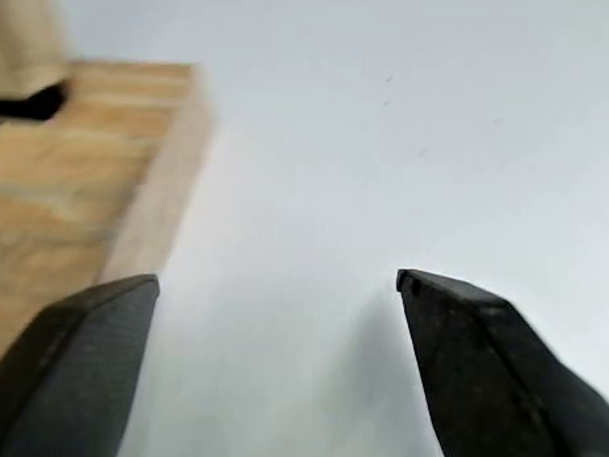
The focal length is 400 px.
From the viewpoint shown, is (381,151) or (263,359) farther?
(381,151)

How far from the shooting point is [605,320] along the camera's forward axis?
118 mm

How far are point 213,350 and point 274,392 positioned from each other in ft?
0.070

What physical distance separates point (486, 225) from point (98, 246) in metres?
0.121

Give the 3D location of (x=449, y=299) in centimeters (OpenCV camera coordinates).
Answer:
(2.7, 1.3, 7.7)

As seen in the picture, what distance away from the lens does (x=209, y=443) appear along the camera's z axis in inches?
3.94

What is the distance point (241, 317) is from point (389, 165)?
0.261 feet

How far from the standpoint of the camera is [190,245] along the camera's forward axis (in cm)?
13.5

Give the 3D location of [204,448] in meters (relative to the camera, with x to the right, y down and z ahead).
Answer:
(-0.025, 0.055, 0.099)

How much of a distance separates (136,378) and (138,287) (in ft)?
0.063

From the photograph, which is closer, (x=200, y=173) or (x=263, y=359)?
(x=263, y=359)

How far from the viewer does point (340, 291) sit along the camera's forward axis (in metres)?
0.123

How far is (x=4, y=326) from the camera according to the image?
0.095 m

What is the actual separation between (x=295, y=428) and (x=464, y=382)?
4.9cm

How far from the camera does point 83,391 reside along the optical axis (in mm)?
65

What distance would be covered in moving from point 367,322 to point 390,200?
0.048 meters

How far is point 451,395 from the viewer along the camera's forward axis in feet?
0.246

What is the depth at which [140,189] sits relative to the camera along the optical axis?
0.377 feet

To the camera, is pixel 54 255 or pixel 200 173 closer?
pixel 54 255

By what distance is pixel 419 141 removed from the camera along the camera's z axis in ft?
0.523

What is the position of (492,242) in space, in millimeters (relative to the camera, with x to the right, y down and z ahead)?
(61, 5, 133)
